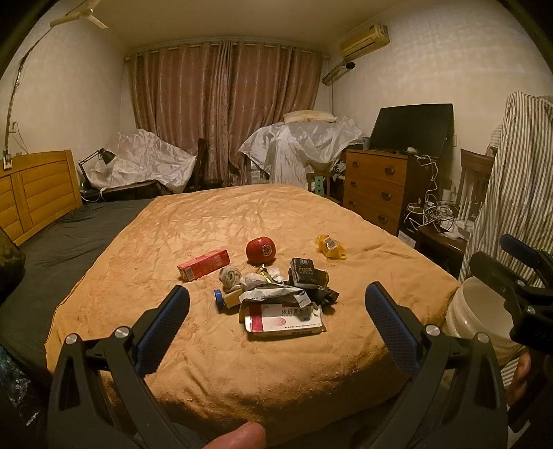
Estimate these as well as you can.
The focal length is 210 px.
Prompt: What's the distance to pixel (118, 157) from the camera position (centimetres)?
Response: That's 165.6 centimetres.

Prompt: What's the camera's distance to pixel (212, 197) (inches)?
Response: Roughly 51.8 inches.

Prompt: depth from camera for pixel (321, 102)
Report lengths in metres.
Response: 2.704 metres or so.

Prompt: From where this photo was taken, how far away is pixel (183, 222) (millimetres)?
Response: Around 902 millimetres.

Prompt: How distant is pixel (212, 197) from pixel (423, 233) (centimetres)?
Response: About 133.4 centimetres, straight-line.

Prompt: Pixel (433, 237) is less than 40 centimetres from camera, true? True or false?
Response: False.

